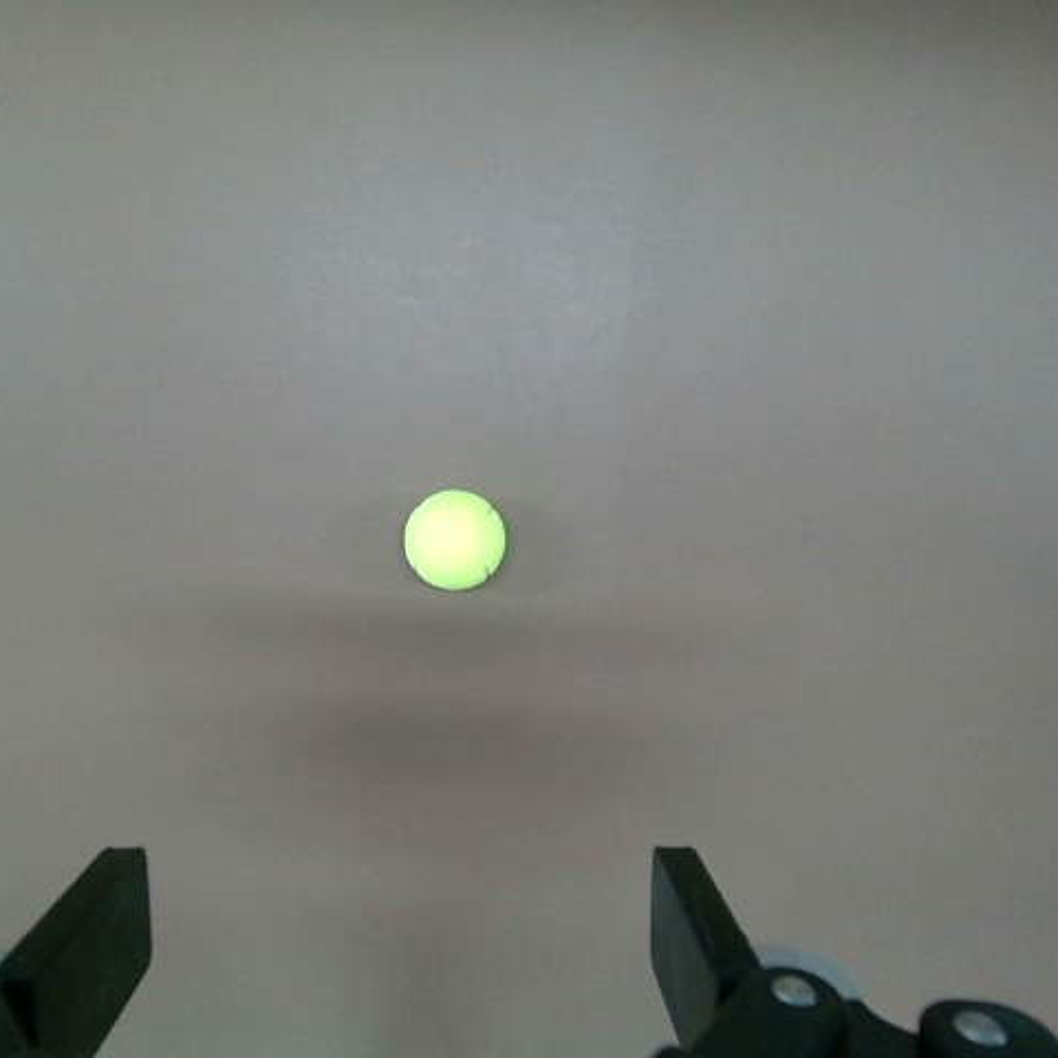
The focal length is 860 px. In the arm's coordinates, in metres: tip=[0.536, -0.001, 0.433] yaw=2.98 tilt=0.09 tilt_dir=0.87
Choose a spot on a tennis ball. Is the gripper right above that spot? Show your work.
Tennis ball: pixel (457, 538)
Going straight down, the gripper lands at: (469, 535)
Gap right in the picture: about -0.008 m
Gap up in the picture: about -0.002 m
Picture right, in the arm's axes = (cos(yaw), sin(yaw)) = (cos(2.98), sin(2.98)) = (-0.987, 0.161)
Picture up, in the arm's axes = (-sin(yaw), cos(yaw)) = (-0.161, -0.987)
Move = gap right * picture right + gap up * picture up = -0.008 * (-0.987, 0.161) + (-0.002) * (-0.161, -0.987) = (0.008, 0.001) m
Goal = tip + move = (0.536, -0.001) + (0.008, 0.001) = (0.544, 0.000) m
Distance to move = sqrt(0.008^2 + 0.001^2) = 0.008 m
Lined up (within 0.02 m)? 0.008 < 0.02, so yes
